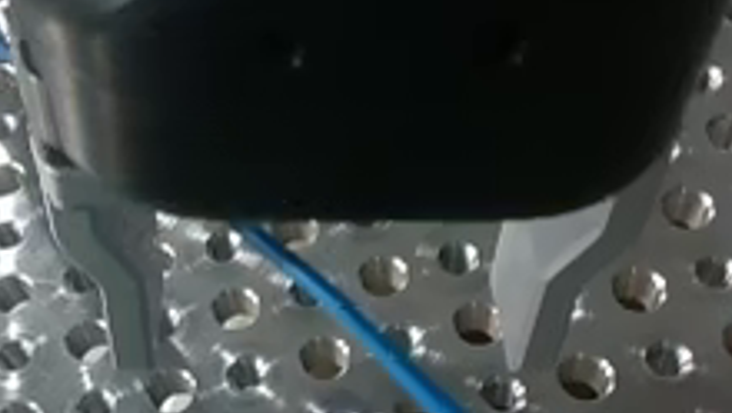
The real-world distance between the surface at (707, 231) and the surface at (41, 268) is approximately 13 cm.
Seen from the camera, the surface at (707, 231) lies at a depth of 19 cm.
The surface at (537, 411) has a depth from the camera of 17 cm.
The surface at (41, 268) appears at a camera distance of 19 cm.
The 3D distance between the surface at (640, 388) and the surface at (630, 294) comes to 2 cm.
